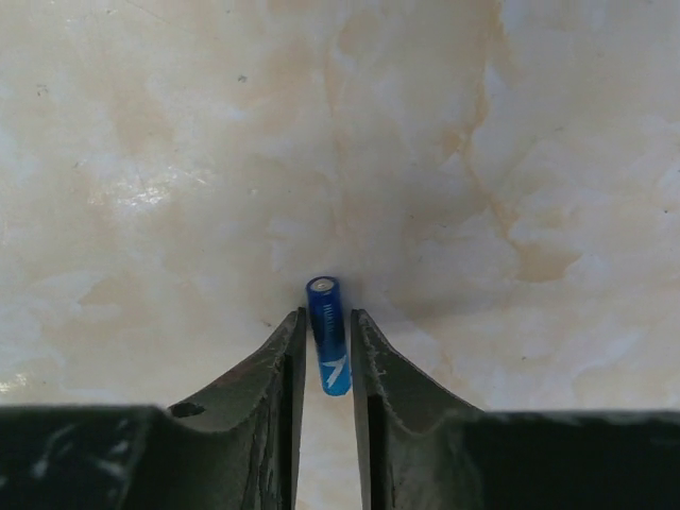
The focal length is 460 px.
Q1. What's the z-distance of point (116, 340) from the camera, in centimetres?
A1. 14.9

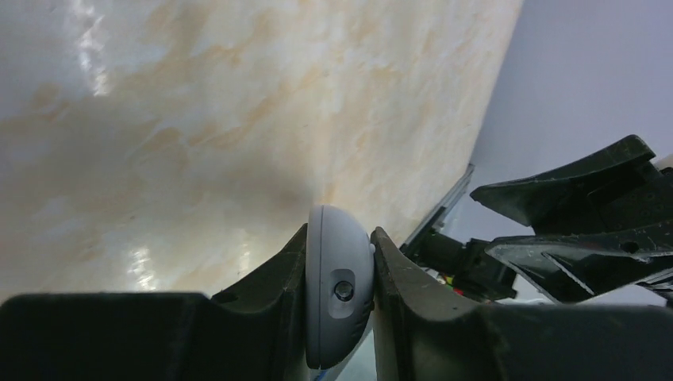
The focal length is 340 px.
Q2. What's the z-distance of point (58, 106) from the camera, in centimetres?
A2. 9.2

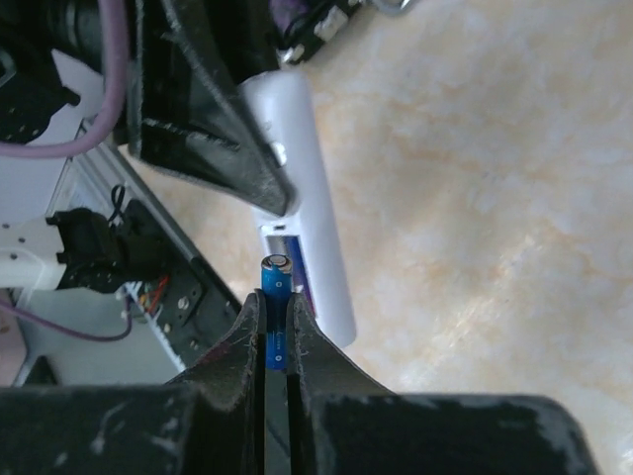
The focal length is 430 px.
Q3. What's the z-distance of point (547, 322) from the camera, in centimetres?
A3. 32.7

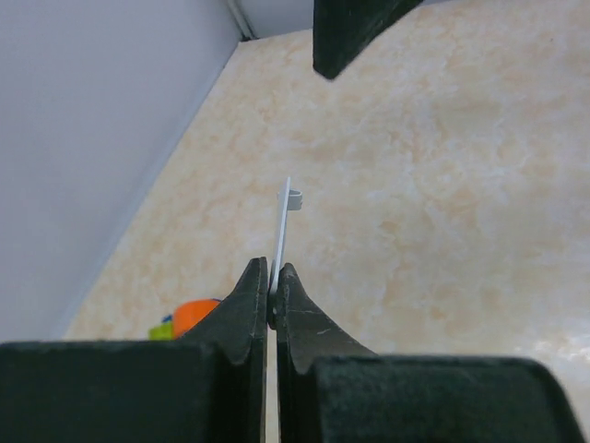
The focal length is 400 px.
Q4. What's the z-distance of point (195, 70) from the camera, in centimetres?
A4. 78.4

